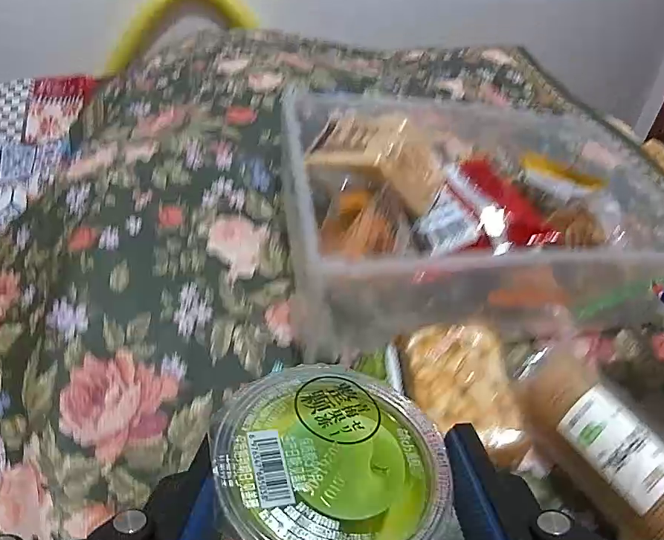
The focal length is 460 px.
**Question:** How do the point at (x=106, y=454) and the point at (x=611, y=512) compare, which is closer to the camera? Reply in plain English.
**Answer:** Of the point at (x=611, y=512) and the point at (x=106, y=454), the one nearer the lens is the point at (x=611, y=512).

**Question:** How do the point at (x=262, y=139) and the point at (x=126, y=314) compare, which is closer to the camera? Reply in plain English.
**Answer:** Of the point at (x=126, y=314) and the point at (x=262, y=139), the one nearer the lens is the point at (x=126, y=314).

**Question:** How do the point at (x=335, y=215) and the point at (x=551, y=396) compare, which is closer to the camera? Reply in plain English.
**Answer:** Of the point at (x=551, y=396) and the point at (x=335, y=215), the one nearer the lens is the point at (x=551, y=396).

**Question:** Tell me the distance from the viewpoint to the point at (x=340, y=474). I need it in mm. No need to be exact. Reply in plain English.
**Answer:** The point at (x=340, y=474) is at a depth of 92 millimeters.

